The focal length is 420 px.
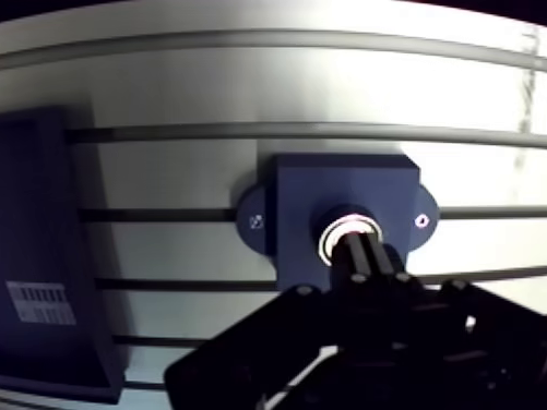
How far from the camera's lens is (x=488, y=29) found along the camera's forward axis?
0.656 ft

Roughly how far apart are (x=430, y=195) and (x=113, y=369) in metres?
0.239

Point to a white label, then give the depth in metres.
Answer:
(39, 302), 0.259 metres

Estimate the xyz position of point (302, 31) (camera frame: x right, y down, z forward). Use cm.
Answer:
(1.5, -9.2, 20.7)

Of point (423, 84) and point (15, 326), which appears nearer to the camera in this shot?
point (423, 84)

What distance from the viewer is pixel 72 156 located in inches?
8.91

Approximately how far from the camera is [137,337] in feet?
0.939

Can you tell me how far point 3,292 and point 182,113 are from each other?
19.1 centimetres

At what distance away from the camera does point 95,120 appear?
0.713 feet

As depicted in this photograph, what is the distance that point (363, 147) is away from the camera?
0.227 metres

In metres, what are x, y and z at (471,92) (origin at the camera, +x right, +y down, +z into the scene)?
(0.113, -0.065, 0.215)

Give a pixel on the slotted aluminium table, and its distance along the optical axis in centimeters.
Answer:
(263, 86), 21.3 centimeters

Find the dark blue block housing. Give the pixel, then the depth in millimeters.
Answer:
(308, 185), 210 millimeters

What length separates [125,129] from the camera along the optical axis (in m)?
0.226

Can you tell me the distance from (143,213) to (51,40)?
0.386 ft

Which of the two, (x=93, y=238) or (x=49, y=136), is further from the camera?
(x=93, y=238)

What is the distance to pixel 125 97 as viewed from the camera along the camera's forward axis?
213 mm

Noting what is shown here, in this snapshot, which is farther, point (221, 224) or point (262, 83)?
point (221, 224)

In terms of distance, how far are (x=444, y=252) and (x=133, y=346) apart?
22.8 centimetres

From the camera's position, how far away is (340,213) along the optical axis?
0.211m
